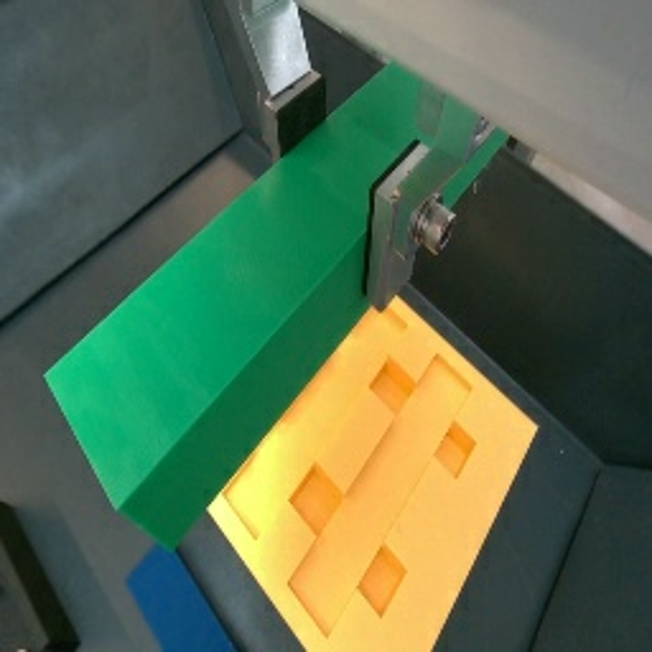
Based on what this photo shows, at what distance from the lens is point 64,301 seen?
44.7 cm

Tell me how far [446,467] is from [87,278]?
0.422 meters

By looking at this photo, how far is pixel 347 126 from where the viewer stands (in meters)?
0.138

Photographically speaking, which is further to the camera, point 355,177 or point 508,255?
point 508,255

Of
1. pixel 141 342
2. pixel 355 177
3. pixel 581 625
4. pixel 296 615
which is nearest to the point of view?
pixel 141 342

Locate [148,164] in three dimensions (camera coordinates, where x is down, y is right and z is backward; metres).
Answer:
(-0.155, -0.217, -0.504)

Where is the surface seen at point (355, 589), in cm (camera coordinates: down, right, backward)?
(15.1, 2.8, -30.1)

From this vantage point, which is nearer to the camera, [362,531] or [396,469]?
[362,531]

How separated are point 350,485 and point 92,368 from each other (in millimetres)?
255

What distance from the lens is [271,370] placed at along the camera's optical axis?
10.8 centimetres

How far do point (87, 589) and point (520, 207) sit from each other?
44.2 centimetres

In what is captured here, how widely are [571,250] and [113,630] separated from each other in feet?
1.450

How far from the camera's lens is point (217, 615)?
329 millimetres

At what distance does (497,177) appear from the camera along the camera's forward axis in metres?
0.342

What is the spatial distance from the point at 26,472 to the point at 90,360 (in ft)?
1.182

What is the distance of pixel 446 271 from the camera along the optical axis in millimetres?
426

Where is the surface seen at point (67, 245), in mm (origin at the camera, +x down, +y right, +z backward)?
(-70, -292, -459)

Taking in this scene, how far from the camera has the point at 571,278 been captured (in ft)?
1.096

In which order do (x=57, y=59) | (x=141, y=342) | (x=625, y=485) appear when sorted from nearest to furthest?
(x=141, y=342) → (x=625, y=485) → (x=57, y=59)

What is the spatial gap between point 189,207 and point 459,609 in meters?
0.449

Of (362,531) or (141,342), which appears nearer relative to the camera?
(141,342)

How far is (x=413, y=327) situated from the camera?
0.386 m

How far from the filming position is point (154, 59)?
501mm
